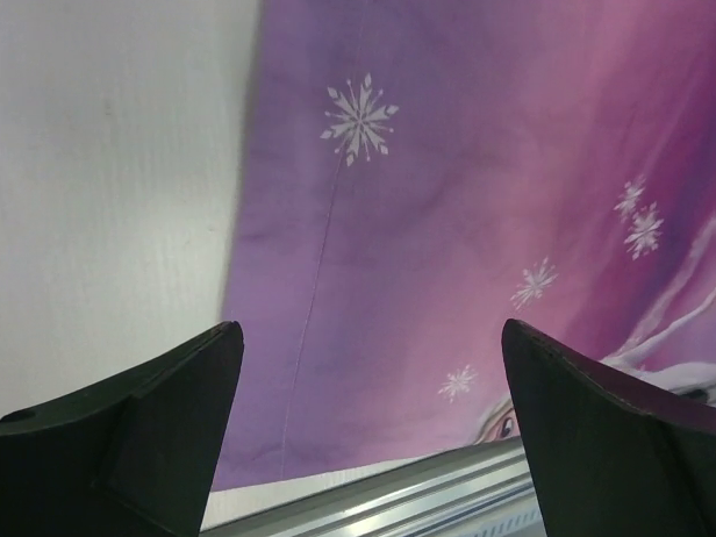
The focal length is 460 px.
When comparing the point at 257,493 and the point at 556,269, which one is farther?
the point at 556,269

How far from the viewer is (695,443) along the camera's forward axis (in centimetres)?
5.9

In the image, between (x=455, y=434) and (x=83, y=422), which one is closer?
(x=83, y=422)

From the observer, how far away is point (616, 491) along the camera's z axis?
0.257 ft

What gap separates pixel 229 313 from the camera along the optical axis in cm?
24.5

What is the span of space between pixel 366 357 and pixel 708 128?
0.317m

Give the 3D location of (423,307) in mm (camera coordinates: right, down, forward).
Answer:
(43, 26, 298)

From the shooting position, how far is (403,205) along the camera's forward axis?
261 millimetres

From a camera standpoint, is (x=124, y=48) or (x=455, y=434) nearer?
(x=124, y=48)

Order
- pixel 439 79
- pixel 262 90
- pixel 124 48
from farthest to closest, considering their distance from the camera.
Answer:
pixel 439 79, pixel 262 90, pixel 124 48

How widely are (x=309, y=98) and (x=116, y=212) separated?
103 mm

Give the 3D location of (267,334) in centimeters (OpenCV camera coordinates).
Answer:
(-5.1, 3.8, 26.0)

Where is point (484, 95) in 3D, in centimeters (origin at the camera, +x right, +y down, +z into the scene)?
(7.1, -9.7, 25.5)

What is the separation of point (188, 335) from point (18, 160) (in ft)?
0.355

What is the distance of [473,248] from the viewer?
29.5 cm

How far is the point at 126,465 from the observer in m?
0.082

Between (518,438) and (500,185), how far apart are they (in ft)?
0.862

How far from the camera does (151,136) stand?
0.199m

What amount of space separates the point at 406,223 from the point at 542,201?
10.5 centimetres

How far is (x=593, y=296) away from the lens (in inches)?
14.47

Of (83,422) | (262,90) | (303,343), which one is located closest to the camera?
(83,422)

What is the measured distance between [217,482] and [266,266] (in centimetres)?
15.1

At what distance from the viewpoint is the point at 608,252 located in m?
0.353
